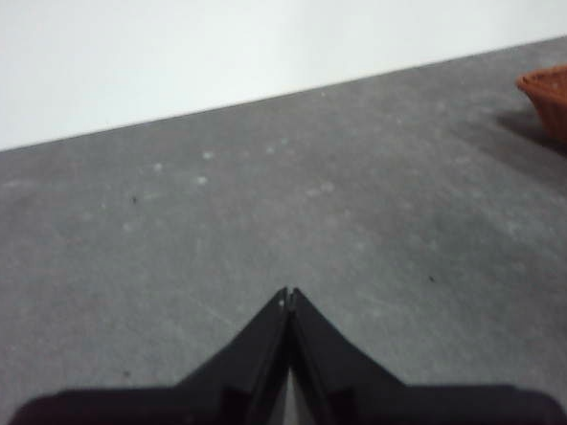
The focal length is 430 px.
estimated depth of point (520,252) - 0.334 metres
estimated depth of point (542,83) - 0.482 metres
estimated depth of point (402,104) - 0.646 metres
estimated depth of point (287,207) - 0.437 metres
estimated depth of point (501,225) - 0.366 metres
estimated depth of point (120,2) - 0.635 metres
